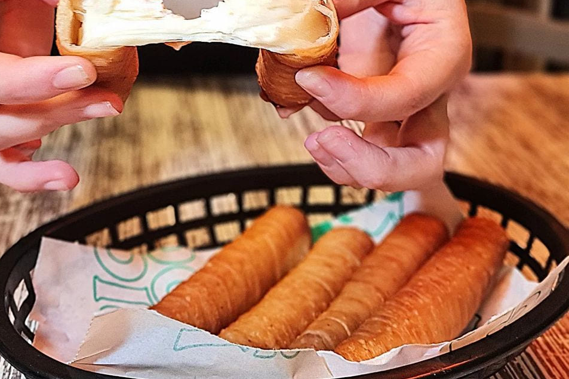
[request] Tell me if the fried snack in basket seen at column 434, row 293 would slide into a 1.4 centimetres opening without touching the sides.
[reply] No
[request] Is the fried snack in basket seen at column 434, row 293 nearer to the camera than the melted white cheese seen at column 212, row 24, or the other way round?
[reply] The melted white cheese
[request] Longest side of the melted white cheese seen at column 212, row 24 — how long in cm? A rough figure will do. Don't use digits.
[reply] Nine centimetres
